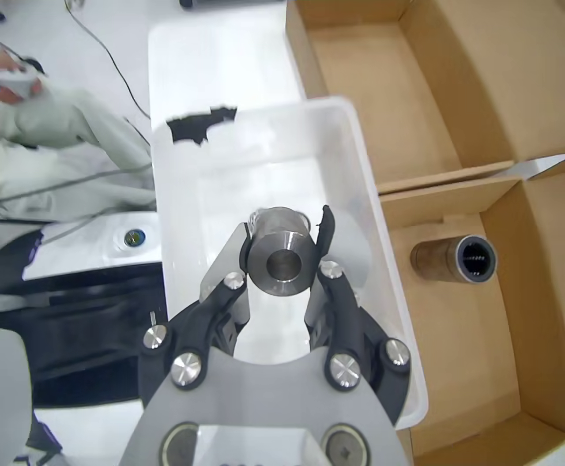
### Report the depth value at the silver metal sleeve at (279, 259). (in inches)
4.1

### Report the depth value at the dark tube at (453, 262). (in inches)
7.8

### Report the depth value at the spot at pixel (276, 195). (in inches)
11.1

